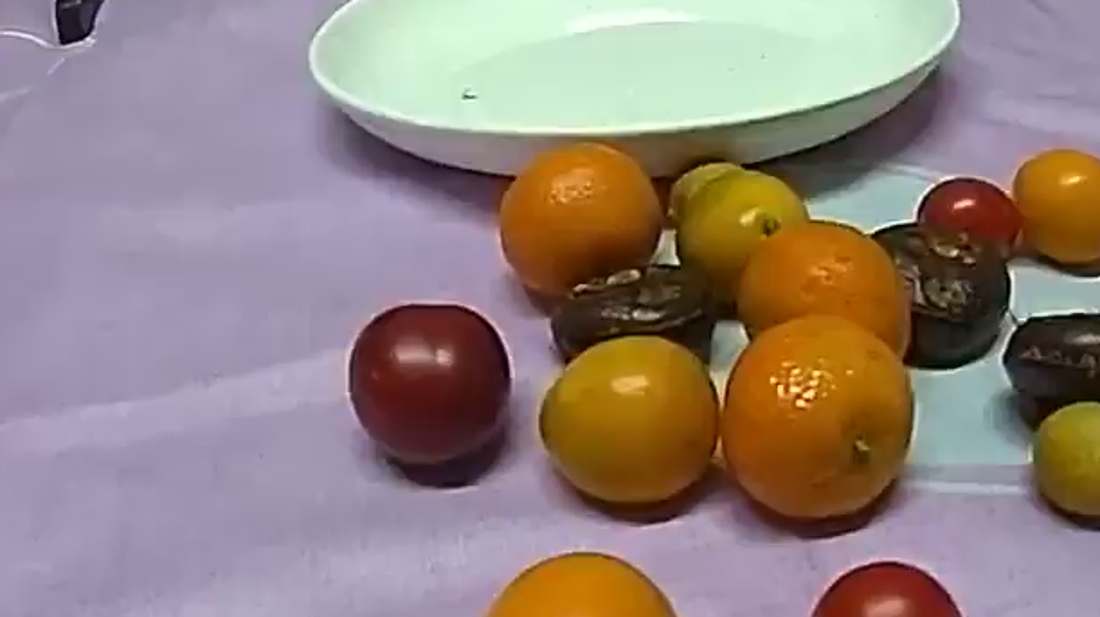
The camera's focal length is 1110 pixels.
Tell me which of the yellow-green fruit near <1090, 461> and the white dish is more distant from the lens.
the white dish
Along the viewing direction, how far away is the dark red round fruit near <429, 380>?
24.5 centimeters
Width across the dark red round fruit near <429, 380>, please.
3.7 centimeters
